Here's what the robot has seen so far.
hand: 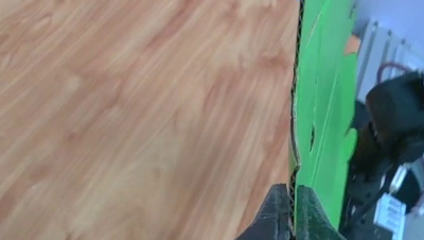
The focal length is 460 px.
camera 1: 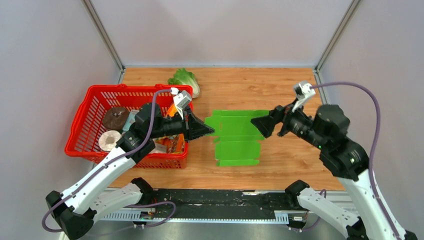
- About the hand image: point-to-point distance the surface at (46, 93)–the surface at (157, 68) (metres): 0.12
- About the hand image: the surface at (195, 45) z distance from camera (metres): 0.61
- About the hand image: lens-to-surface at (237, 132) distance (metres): 0.56
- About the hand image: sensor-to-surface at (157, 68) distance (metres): 0.57
